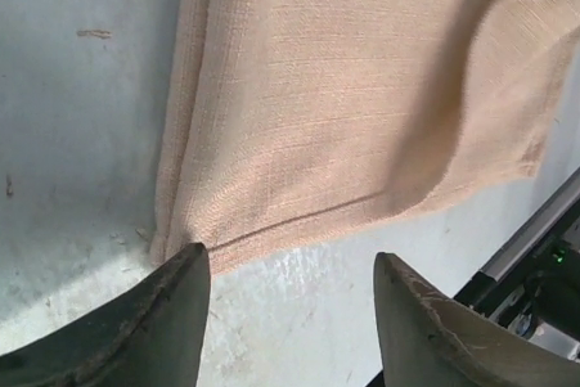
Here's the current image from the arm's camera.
How far across, left or right, is the fabric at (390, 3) from the jaws?
right 33 mm
How far does the arm still need to advance before the fingertips are even with the fabric?
~79 mm
